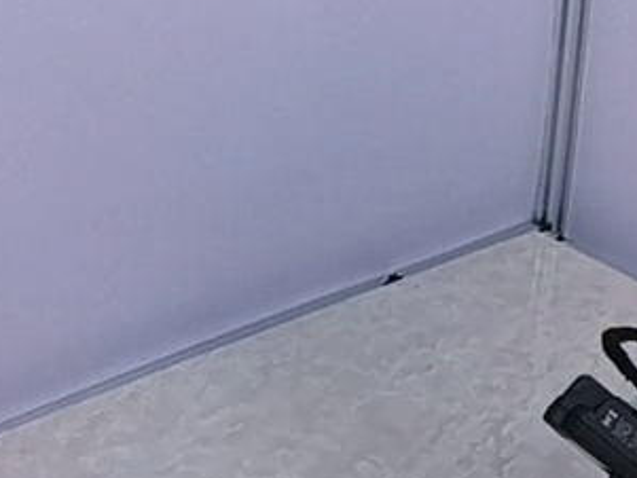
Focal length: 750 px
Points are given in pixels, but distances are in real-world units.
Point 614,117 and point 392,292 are 33.9 centimeters apart.
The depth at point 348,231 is 76.1 centimeters.
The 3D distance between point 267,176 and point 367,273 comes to 17.4 centimeters.
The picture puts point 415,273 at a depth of 81.1 centimeters.
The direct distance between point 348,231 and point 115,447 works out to 32.7 centimeters.
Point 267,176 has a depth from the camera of 68.6 centimeters.
